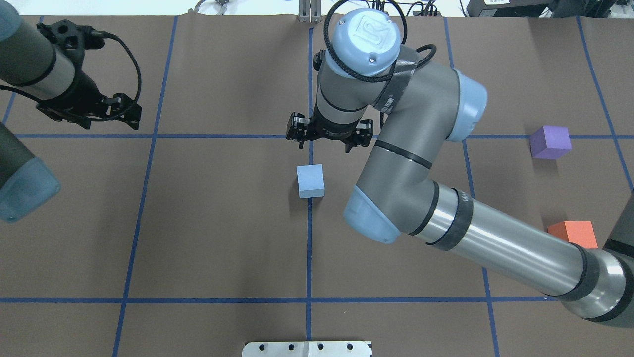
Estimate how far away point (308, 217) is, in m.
0.824
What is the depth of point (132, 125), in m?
0.637
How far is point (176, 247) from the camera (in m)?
0.794
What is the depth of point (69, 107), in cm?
51.4
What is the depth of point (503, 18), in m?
1.046
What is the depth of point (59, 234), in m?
0.799
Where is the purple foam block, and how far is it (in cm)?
(550, 143), 83.4 cm
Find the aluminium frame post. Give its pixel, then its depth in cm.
(309, 11), 99.2 cm
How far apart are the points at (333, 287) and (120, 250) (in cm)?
49.2
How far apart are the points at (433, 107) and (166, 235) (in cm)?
66.8
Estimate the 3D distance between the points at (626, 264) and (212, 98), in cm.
90.3
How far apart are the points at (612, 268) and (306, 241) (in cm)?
54.1
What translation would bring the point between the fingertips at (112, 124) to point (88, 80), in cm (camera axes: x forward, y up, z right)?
-12.7, 4.9, 3.8
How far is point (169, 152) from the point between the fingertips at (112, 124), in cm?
22.6
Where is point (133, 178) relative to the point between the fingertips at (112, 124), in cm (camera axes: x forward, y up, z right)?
19.5, -10.2, -6.3
